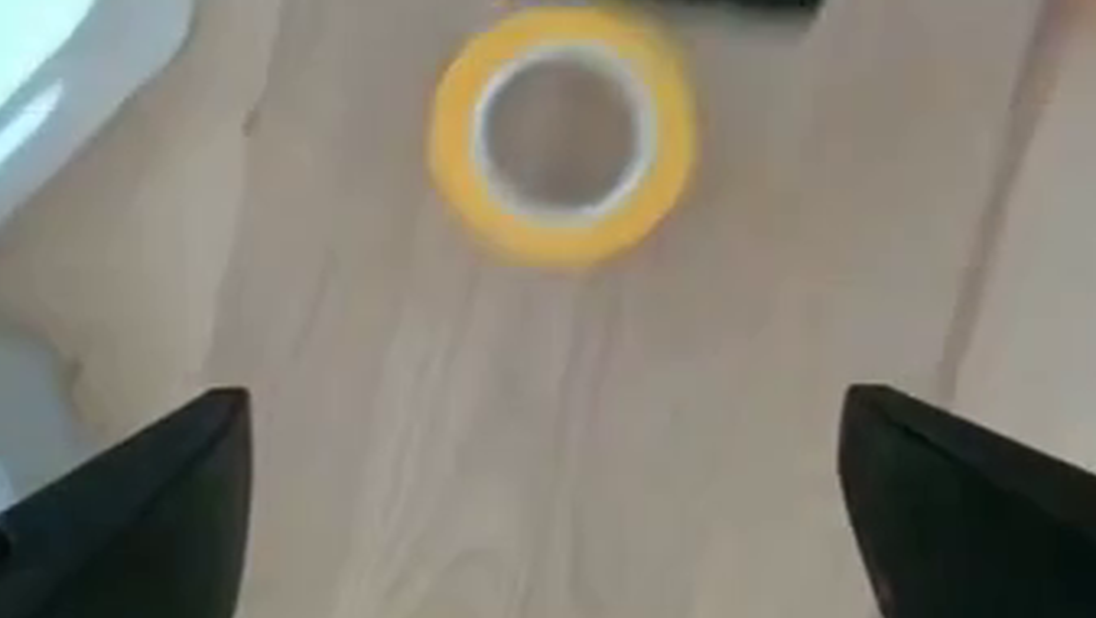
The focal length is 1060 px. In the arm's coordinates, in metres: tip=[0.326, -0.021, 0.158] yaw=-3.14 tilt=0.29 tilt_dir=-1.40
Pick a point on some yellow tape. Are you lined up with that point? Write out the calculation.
Yellow tape: pixel (561, 239)
Spot straight below the gripper: (518, 274)
Error right in the picture ≈ 0.010 m
Error up in the picture ≈ 0.011 m
Picture right, in the arm's axes = (cos(yaw), sin(yaw)) = (cos(-3.14), sin(-3.14)) = (-1.000, -0.002)
Picture up, in the arm's axes = (-sin(yaw), cos(yaw)) = (0.002, -1.000)
Move = error right × picture right + error up × picture up = 0.010 × (-1.000, -0.002) + 0.011 × (0.002, -1.000) = (-0.010, -0.011) m
Goal = tip + move = (0.326, -0.021) + (-0.010, -0.011) = (0.316, -0.032) m
Length of the move = √((-0.010)² + (-0.011)²) = 0.015 m
Lined up (within 0.02 m)? 0.015 < 0.02, so yes
